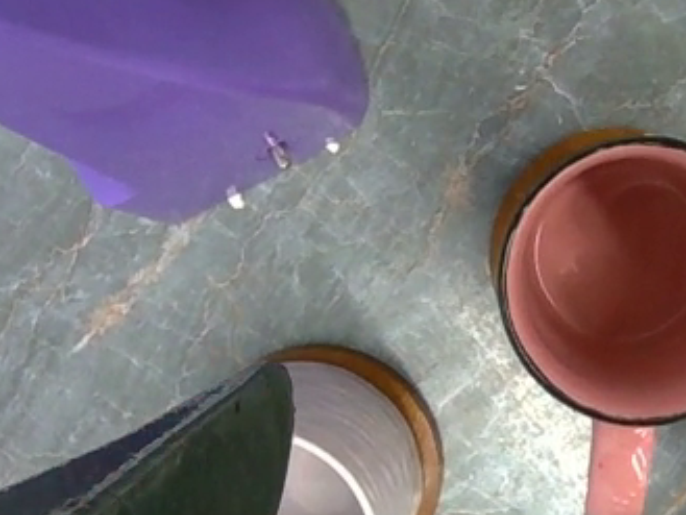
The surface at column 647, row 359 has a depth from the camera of 33 cm.
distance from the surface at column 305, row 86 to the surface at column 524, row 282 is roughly 11 cm
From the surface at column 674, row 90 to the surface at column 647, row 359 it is 12 cm.
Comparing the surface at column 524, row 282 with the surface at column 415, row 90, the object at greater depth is the surface at column 415, row 90.
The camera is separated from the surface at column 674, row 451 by 38 cm.
